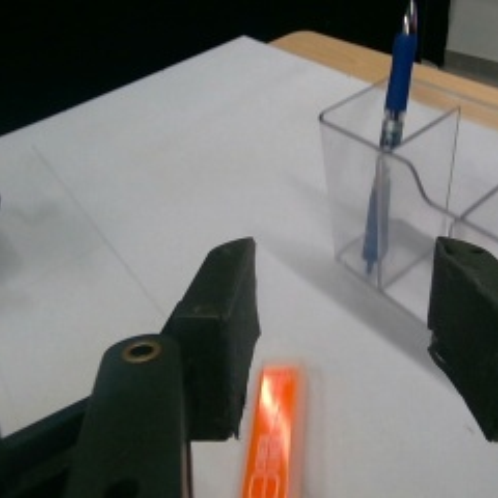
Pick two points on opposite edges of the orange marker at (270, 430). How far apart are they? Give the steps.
Actual span ≈ 2.2 cm
Edges: (251, 429), (301, 432)
Span in the image = sqrt((301 - 251)^2 + (432 - 429)^2) = 50 px
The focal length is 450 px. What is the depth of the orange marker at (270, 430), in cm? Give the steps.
Depth = focal length * actual span / span in the image = 450 * 2.2 / 50 = 19.8 cm
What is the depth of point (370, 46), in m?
1.46
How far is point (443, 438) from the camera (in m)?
0.20
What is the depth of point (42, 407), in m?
0.24
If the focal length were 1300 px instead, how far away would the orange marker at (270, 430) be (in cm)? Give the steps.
Depth = focal length * actual span / span in the image = 1300 * 2.2 / 50 = 57.2 cm
